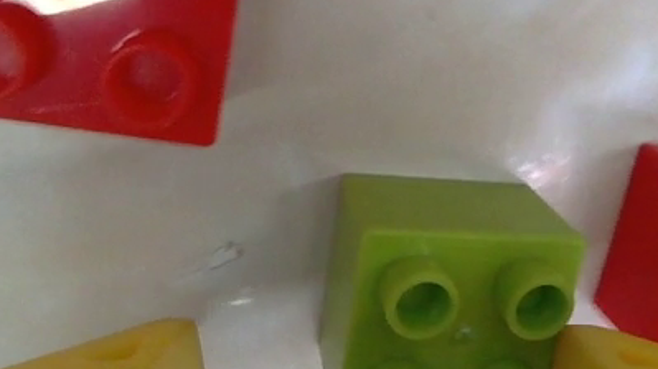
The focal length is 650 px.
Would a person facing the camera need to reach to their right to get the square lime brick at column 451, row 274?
no
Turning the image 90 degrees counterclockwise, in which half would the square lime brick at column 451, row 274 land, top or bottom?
top
